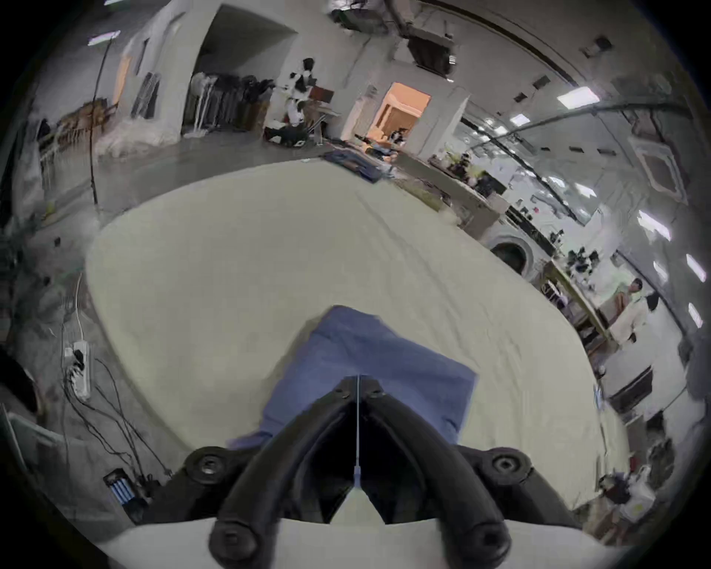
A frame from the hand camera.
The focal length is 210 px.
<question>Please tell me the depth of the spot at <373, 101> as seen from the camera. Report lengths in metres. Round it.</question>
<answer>~4.45 m</answer>
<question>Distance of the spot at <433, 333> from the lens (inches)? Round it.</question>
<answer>~14 in</answer>
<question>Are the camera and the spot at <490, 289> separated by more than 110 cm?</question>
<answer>no</answer>
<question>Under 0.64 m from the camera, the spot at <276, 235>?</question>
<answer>yes</answer>
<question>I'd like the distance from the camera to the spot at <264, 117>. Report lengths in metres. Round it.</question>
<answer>~3.13 m</answer>
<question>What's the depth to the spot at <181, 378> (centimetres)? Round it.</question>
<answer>~15 cm</answer>
